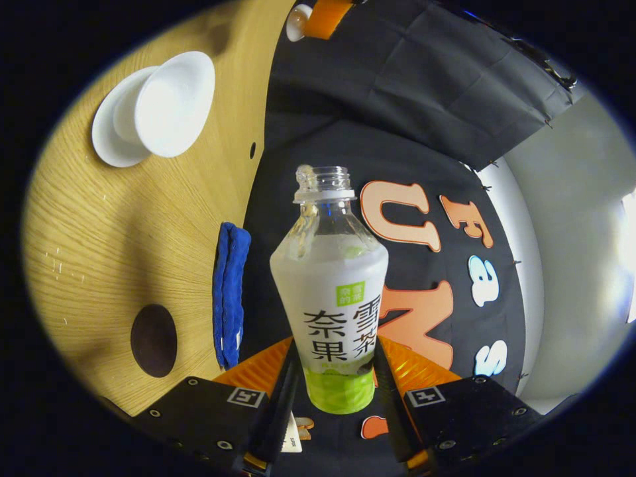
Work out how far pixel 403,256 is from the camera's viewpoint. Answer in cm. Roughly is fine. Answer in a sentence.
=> Along the camera's viewing axis, pixel 403,256 is 62 centimetres out.
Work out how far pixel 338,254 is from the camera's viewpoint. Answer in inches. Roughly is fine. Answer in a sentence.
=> From where the picture was taken, pixel 338,254 is about 3 inches away.
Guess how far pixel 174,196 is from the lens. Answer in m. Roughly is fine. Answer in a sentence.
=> In camera coordinates, pixel 174,196 has a depth of 0.21 metres.
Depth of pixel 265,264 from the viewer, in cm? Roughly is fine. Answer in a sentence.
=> Looking through the camera, pixel 265,264 is about 55 centimetres away.
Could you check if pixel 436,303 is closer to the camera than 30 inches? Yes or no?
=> Yes
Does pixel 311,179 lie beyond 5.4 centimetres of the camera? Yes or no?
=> Yes
